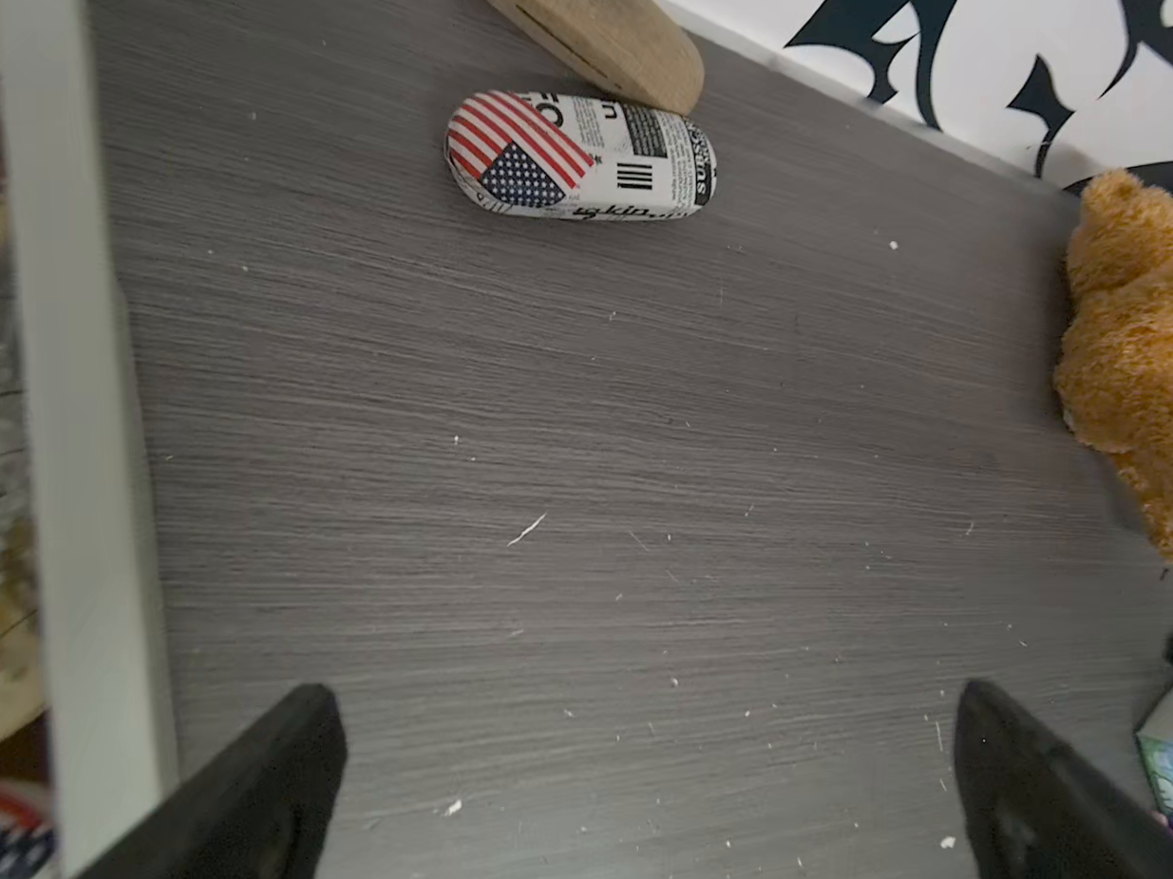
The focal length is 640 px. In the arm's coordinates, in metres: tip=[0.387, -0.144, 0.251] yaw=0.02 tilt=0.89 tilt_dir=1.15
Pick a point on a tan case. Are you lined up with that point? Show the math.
Tan case: pixel (577, 2)
Spot straight below the gripper: (396, 631)
Gap right in the picture ~ 0.058 m
Gap up in the picture ~ 0.319 m
Picture right, in the arm's axes = (cos(yaw), sin(yaw)) = (cos(0.02), sin(0.02)) = (1.000, 0.020)
Picture up, in the arm's axes = (-sin(yaw), cos(yaw)) = (-0.020, 1.000)
Move = gap right * picture right + gap up * picture up = 0.058 * (1.000, 0.020) + 0.319 * (-0.020, 1.000) = (0.052, 0.320) m
New position = tip + move = (0.387, -0.144) + (0.052, 0.320) = (0.439, 0.176) m
Length of the move = sqrt(0.052**2 + 0.320**2) = 0.324 m
Lined up (within 0.02 m)? 0.324 >= 0.02, so no
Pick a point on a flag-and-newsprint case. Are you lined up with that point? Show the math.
Flag-and-newsprint case: pixel (582, 158)
Spot straight below the gripper: (396, 631)
Gap right in the picture ~ 0.063 m
Gap up in the picture ~ 0.223 m
Picture right, in the arm's axes = (cos(yaw), sin(yaw)) = (cos(0.02), sin(0.02)) = (1.000, 0.020)
Picture up, in the arm's axes = (-sin(yaw), cos(yaw)) = (-0.020, 1.000)
Move = gap right * picture right + gap up * picture up = 0.063 * (1.000, 0.020) + 0.223 * (-0.020, 1.000) = (0.059, 0.224) m
New position = tip + move = (0.387, -0.144) + (0.059, 0.224) = (0.446, 0.080) m
Length of the move = sqrt(0.059**2 + 0.224**2) = 0.232 m
Lined up (within 0.02 m)? 0.232 >= 0.02, so no
